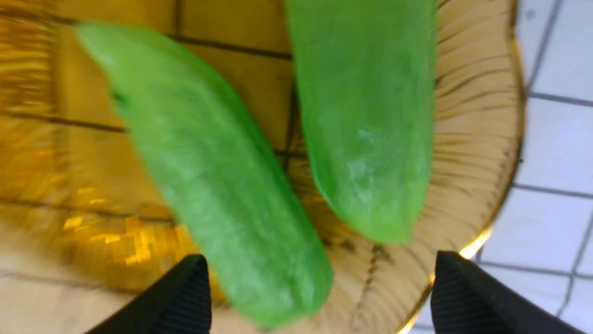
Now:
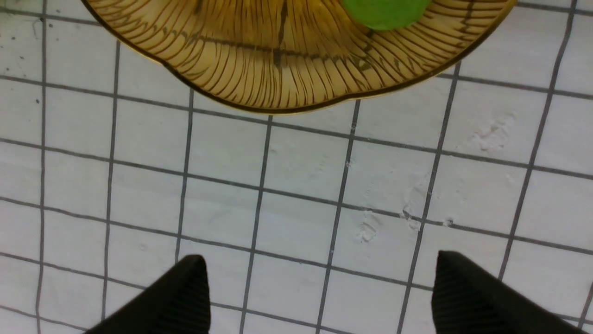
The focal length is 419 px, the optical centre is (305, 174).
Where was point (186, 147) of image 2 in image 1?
out of view
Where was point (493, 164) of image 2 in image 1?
out of view
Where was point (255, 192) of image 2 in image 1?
out of view
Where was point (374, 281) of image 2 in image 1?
out of view
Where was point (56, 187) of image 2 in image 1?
out of view
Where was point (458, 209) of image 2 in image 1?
out of view
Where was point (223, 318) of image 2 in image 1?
out of view
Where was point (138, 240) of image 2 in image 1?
out of view
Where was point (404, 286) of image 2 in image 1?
out of view
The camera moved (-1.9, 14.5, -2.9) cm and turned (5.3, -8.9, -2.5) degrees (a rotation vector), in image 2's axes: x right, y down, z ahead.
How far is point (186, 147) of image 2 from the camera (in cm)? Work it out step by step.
Match in image 1: out of view, so can't triangulate
Depth: about 25.1 cm
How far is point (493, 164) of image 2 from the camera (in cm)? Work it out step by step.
Match in image 1: out of view, so can't triangulate
Depth: about 22.8 cm
